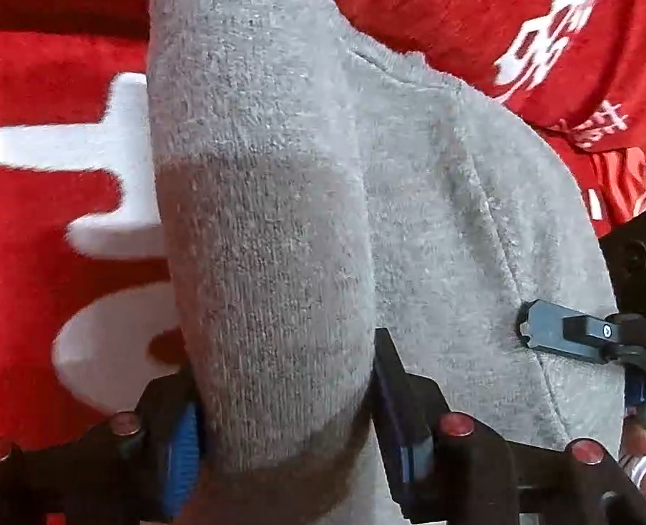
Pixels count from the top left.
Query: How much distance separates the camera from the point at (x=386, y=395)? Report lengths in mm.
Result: Its depth is about 96 mm.
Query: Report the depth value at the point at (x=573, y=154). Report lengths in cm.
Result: The camera is 61.2 cm from the point at (x=573, y=154).
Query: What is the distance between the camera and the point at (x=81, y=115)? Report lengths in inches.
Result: It's roughly 7.9 in from the lens.
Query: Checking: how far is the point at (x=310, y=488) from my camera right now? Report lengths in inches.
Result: The point at (x=310, y=488) sits about 3.9 in away.
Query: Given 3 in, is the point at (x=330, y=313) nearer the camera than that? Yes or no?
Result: no
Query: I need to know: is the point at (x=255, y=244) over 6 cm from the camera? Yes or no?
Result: yes
